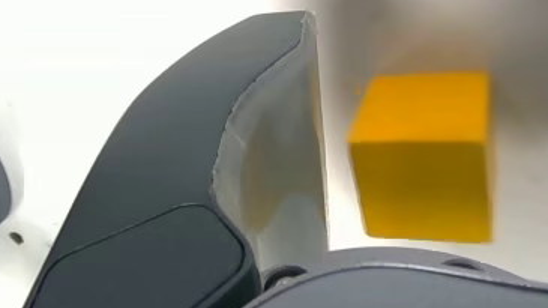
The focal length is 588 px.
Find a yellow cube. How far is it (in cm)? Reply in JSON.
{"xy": [426, 155], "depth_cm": 17.0}
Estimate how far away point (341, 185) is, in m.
0.239
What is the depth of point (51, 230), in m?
0.316
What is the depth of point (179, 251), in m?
0.070
